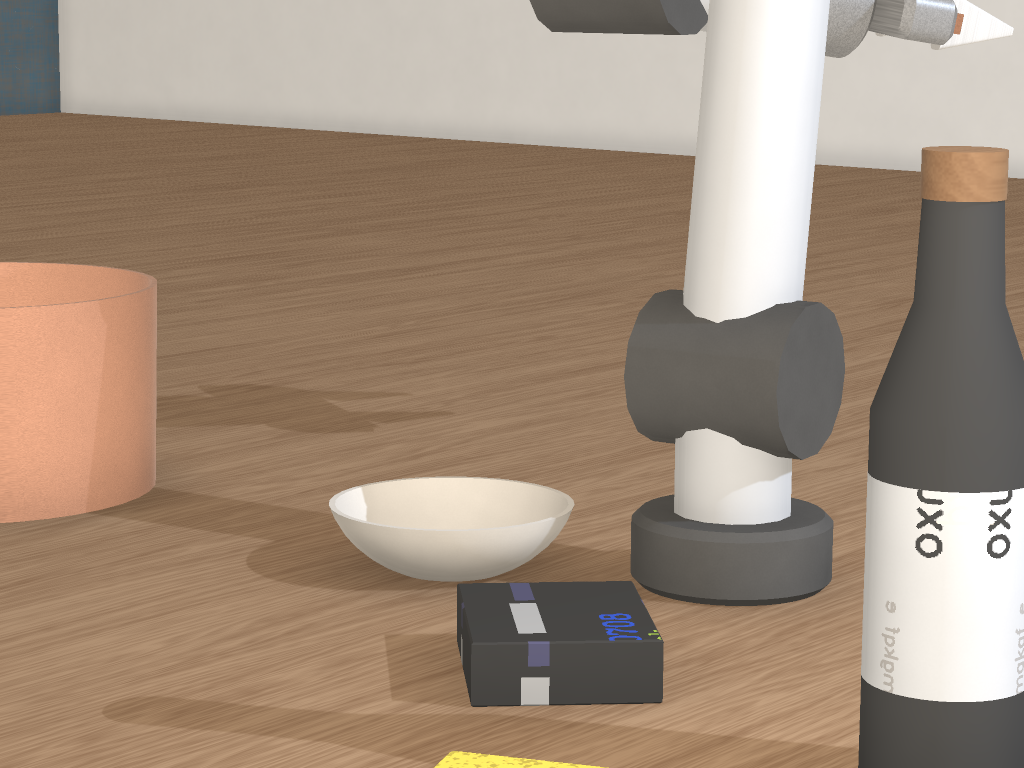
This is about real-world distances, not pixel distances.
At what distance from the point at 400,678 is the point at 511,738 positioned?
90 millimetres

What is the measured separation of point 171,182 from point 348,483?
1906 millimetres

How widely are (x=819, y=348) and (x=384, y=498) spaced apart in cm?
24.1

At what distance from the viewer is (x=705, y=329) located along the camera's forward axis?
1.118 m

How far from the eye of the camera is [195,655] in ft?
3.389

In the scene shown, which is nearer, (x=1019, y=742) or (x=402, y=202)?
(x=1019, y=742)

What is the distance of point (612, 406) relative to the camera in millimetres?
1618

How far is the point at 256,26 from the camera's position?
4.289 metres

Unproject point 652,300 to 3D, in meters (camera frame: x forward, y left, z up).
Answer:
(1.146, -0.067, 0.040)

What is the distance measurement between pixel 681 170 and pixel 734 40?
2348 mm

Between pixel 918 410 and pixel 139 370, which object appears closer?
pixel 918 410

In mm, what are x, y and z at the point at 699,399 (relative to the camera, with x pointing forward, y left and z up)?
(1116, -87, -7)

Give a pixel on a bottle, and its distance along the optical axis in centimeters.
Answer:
[948, 495], 83.0 centimeters

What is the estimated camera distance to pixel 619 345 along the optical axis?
6.151 feet

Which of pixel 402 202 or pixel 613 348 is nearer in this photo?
pixel 613 348

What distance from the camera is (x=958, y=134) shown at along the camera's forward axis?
134.40 inches

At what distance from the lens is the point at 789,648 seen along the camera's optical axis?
1.049 m

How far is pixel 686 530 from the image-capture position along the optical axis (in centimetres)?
111.8
